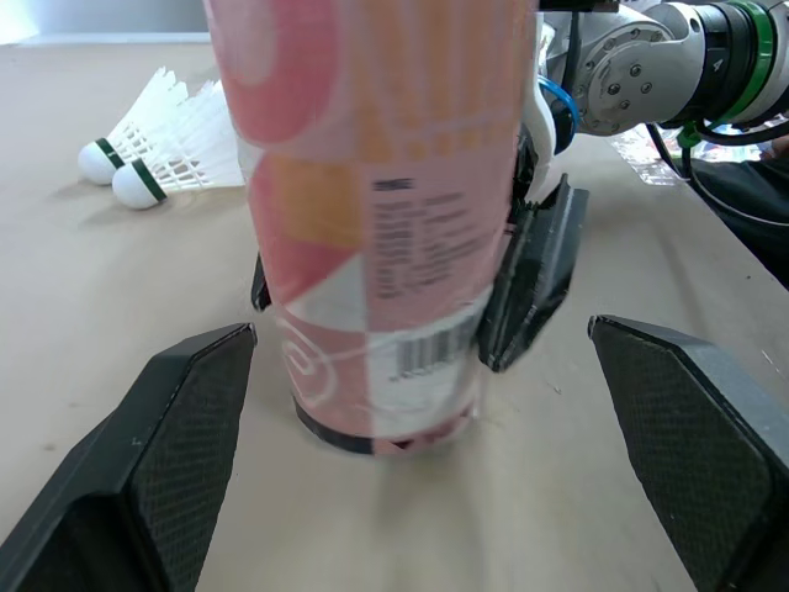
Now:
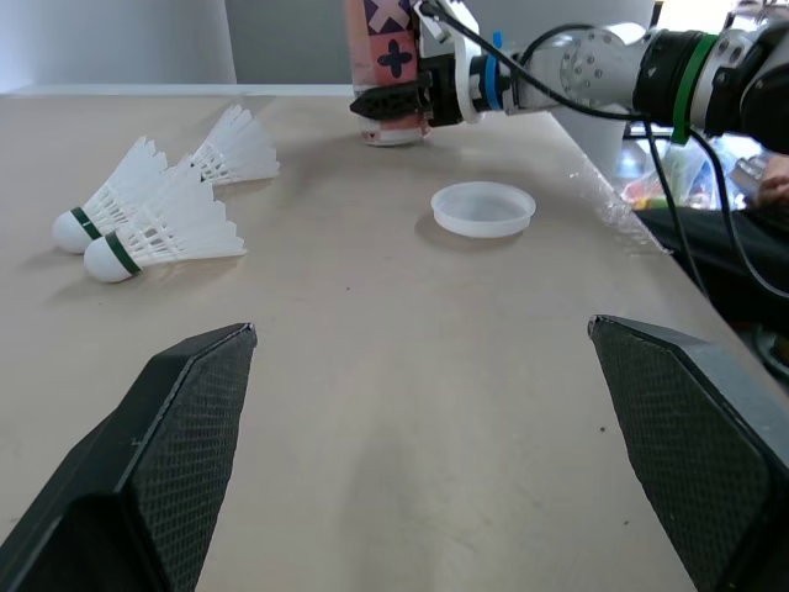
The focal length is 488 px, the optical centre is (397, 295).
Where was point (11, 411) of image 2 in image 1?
[55, 322]
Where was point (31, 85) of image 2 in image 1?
[39, 35]
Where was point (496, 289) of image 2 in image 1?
hidden
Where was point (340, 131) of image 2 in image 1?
hidden
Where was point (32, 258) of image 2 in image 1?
[59, 190]
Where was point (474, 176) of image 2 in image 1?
hidden
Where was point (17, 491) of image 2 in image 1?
[69, 388]
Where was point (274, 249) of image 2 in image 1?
hidden
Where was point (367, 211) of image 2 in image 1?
hidden
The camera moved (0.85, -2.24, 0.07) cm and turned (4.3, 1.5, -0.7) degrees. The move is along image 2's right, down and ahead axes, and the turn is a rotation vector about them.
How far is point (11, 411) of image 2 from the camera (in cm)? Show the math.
Same point in image 1: (55, 322)
Lens distortion: small
With the camera's turn undone = (55, 322) rotated by (-4.3, -1.5, 0.7) degrees = (33, 355)
Disparity in y = 355 - 411 = -56 px
Pixels from centre = 355 - 295 = 60 px
Depth = (focal length × move down - pixels from centre × move ahead) / disparity = (488 × (-2.24) - 60 × 0.07) / (-56) = (-1093.12 - 4.2) / (-56) = -1097.32 / (-56) = 19.6 cm
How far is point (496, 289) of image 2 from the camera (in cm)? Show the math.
Same point in image 1: hidden, so can't triangulate
Depth ≈ 26.1 cm
